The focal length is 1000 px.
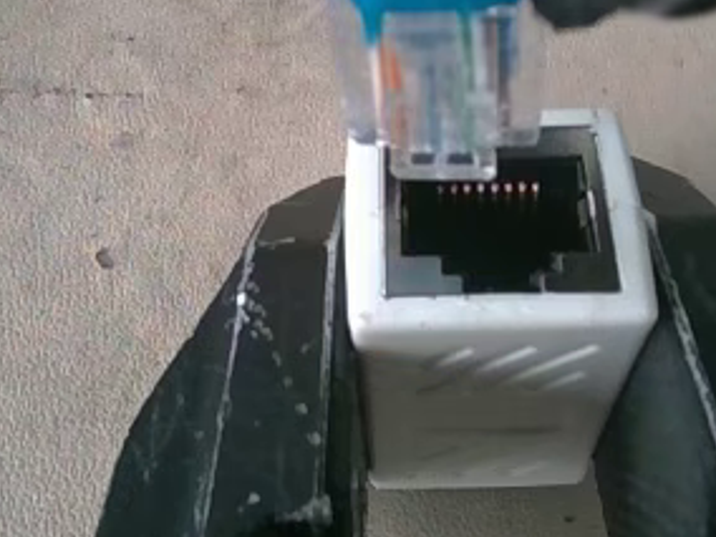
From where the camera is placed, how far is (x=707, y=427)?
0.209ft

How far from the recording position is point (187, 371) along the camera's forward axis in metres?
0.076

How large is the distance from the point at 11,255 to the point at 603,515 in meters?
0.062

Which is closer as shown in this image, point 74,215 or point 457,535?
point 457,535

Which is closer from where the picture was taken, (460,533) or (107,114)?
(460,533)

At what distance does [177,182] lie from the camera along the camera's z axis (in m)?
0.105

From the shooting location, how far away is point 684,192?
0.293 feet

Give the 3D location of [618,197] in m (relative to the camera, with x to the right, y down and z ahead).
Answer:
(0.020, -0.005, 0.076)

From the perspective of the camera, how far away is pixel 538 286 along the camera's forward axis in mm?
73

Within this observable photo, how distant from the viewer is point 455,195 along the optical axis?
0.080m

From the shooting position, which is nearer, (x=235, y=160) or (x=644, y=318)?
(x=644, y=318)

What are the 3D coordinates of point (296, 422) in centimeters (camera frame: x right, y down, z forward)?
(-0.4, 1.0, 6.7)

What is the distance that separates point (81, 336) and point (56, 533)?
1.8 centimetres

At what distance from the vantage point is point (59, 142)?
0.107 metres

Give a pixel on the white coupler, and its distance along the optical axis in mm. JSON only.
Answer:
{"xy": [482, 313], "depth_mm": 71}

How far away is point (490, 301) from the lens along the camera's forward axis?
7.1cm

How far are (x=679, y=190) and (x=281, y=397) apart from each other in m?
0.044
